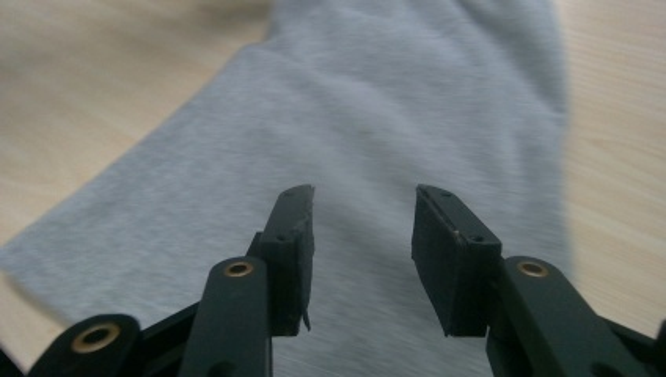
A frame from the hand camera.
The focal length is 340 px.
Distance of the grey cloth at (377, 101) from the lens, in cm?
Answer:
Around 22.6 cm
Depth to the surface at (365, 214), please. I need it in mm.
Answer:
Around 177 mm
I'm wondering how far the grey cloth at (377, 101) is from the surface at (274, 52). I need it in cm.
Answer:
Around 9.1 cm
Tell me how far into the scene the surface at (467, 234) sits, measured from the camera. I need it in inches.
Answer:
Around 3.0 in
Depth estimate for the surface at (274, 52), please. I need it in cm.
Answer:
Around 25.5 cm
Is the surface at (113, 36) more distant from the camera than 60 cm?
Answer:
No
